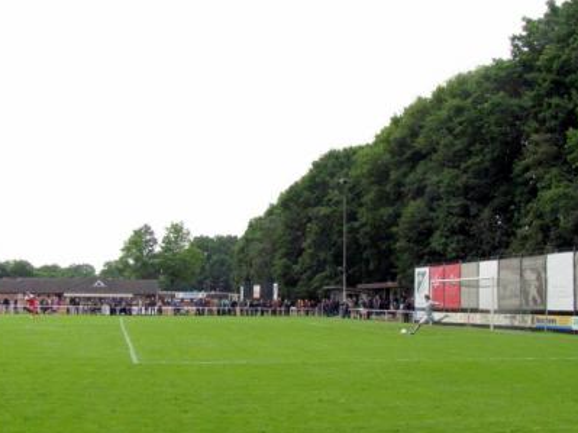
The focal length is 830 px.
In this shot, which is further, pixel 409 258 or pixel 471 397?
pixel 409 258

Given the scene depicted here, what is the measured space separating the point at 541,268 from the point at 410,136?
30646 mm

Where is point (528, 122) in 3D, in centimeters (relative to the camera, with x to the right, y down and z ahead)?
(1543, -608, 5333)

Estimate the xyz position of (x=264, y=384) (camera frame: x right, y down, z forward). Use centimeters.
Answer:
(-43, 295, 1446)

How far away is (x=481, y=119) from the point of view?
57391mm

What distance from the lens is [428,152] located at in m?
66.0

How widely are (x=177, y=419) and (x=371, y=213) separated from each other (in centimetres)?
6343

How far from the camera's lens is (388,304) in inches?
2622

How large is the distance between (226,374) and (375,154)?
2312 inches

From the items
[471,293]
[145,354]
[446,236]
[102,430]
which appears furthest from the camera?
[446,236]

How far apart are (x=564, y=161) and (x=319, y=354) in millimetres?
32587

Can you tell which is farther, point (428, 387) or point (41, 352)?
point (41, 352)

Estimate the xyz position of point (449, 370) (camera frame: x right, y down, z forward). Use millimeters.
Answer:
(3497, 3338, 17803)

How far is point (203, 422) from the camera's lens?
33.5 feet

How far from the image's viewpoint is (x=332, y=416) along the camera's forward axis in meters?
10.8

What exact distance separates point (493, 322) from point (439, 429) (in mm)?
33856

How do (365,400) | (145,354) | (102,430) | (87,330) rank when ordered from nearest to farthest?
(102,430) < (365,400) < (145,354) < (87,330)

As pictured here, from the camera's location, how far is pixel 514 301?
41.8 metres

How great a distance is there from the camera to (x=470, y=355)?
72.9 feet

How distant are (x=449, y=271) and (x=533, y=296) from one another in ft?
29.6

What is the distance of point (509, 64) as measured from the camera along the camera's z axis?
56024mm

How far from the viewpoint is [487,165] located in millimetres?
56698

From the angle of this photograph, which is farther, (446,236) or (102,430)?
(446,236)
